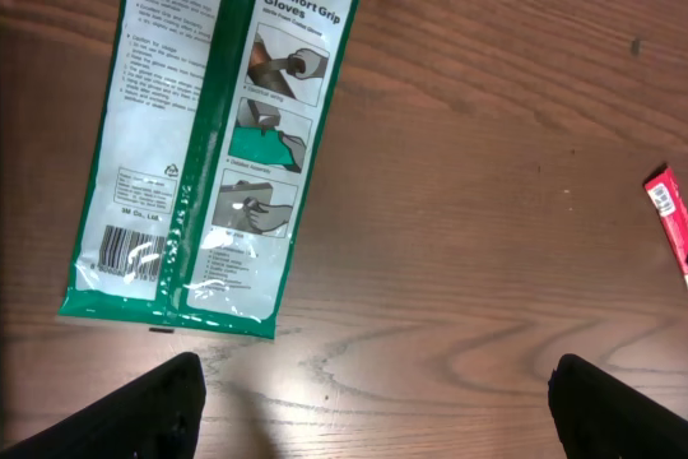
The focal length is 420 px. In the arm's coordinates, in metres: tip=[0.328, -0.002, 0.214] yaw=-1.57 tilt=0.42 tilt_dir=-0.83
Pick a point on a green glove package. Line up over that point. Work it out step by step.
Green glove package: pixel (224, 68)
Where the gripper would land: (278, 227)
Offset right in the image: about -0.031 m
Offset up in the image: about 0.103 m
Image right, in the arm's axes = (cos(yaw), sin(yaw)) = (cos(-1.57), sin(-1.57)) = (0.001, -1.000)
Image up, in the arm's axes = (-sin(yaw), cos(yaw)) = (1.000, 0.001)
Move = offset right * image right + offset up * image up = -0.031 * (0.001, -1.000) + 0.103 * (1.000, 0.001) = (0.103, 0.031) m
New position = tip + move = (0.328, -0.002) + (0.103, 0.031) = (0.431, 0.029) m
Length of the move = sqrt(0.103^2 + 0.031^2) = 0.108 m
Lined up before the move (within 0.02 m)? 0.108 >= 0.02, so no
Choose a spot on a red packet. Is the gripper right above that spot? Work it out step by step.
Red packet: pixel (660, 186)
Where the gripper would land: (278, 227)
Offset right in the image: about 0.371 m
Offset up in the image: about 0.025 m
Image right, in the arm's axes = (cos(yaw), sin(yaw)) = (cos(-1.57), sin(-1.57)) = (0.001, -1.000)
Image up, in the arm's axes = (-sin(yaw), cos(yaw)) = (1.000, 0.001)
Move = offset right * image right + offset up * image up = 0.371 * (0.001, -1.000) + 0.025 * (1.000, 0.001) = (0.025, -0.371) m
New position = tip + move = (0.328, -0.002) + (0.025, -0.371) = (0.353, -0.373) m
Length of the move = sqrt(0.025^2 + (-0.371)^2) = 0.372 m
Lined up (within 0.02 m)? 0.372 >= 0.02, so no
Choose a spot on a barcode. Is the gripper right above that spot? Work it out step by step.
Barcode: pixel (131, 249)
Where the gripper would land: (278, 227)
Offset right in the image: about -0.093 m
Offset up in the image: about -0.012 m
Image right, in the arm's axes = (cos(yaw), sin(yaw)) = (cos(-1.57), sin(-1.57)) = (0.001, -1.000)
Image up, in the arm's axes = (-sin(yaw), cos(yaw)) = (1.000, 0.001)
Move = offset right * image right + offset up * image up = -0.093 * (0.001, -1.000) + (-0.012) * (1.000, 0.001) = (-0.012, 0.093) m
New position = tip + move = (0.328, -0.002) + (-0.012, 0.093) = (0.316, 0.091) m
Length of the move = sqrt((-0.012)^2 + 0.093^2) = 0.094 m
Lined up (within 0.02 m)? 0.094 >= 0.02, so no
